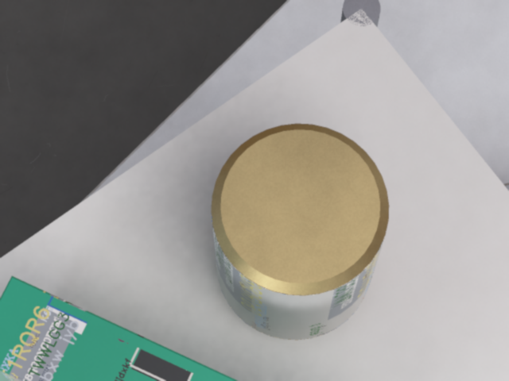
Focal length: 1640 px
How distant is the can at [297, 229] from the surface at [459, 277]?
0.136 m

what is distance between the surface at [425, 235] and the surface at [437, 126]
0.055 m

Depth of the surface at [241, 364] from the viewer?
0.769 m

What's the distance to the can at [297, 229] from the camera position?
0.673 m

